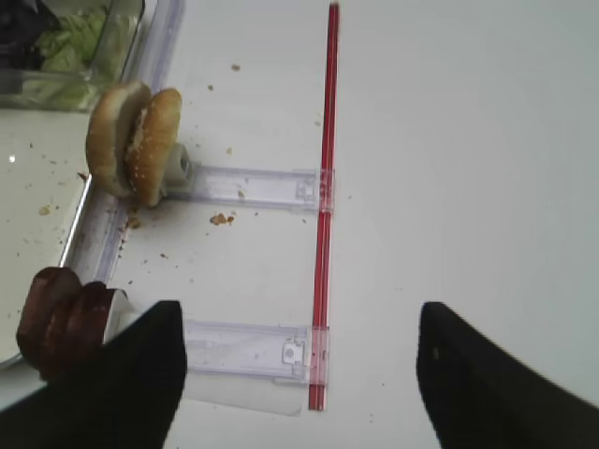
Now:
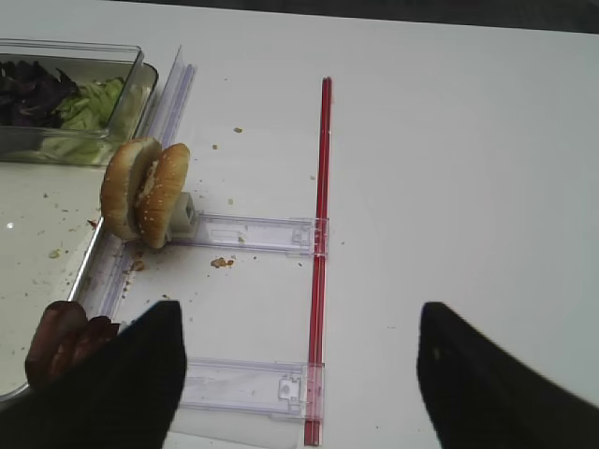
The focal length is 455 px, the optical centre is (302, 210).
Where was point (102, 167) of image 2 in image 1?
[89, 113]
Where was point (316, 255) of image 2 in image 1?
[321, 211]
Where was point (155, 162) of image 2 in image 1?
[144, 110]
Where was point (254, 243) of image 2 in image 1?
[255, 198]
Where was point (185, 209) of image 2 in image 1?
[180, 162]
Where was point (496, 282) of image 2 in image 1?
[513, 239]
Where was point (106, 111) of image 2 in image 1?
[89, 48]
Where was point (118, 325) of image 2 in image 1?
[114, 292]
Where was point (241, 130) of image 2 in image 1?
[238, 68]
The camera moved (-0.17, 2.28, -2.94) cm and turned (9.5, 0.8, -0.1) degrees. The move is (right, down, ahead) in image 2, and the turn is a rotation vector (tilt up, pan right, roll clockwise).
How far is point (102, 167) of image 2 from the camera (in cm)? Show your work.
Same point in image 1: (89, 113)
Lens distortion: small
Corrected for the turn = (89, 113) rotated by (-9.5, -0.8, 0.1) degrees = (86, 189)
Shift in y = 189 - 167 = 22 px
Pixels from centre = 189 - 210 = -21 px
Depth = (focal length * move down - pixels from centre * move ahead) / shift = (455 * 2.28 - (-21) * (-2.94)) / 22 = (1037.4 - 61.74) / 22 = 975.66 / 22 = 44.3 cm
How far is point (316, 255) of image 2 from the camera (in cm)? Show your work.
Same point in image 1: (321, 211)
Lens distortion: small
Corrected for the turn = (321, 211) rotated by (-9.5, -0.8, 0.1) degrees = (315, 287)
Shift in y = 287 - 255 = 32 px
Pixels from centre = 287 - 210 = 77 px
Depth = (focal length * move down - pixels from centre * move ahead) / shift = (455 * 2.28 - 77 * (-2.94)) / 32 = (1037.4 - (-226.38)) / 32 = 1263.78 / 32 = 39.5 cm
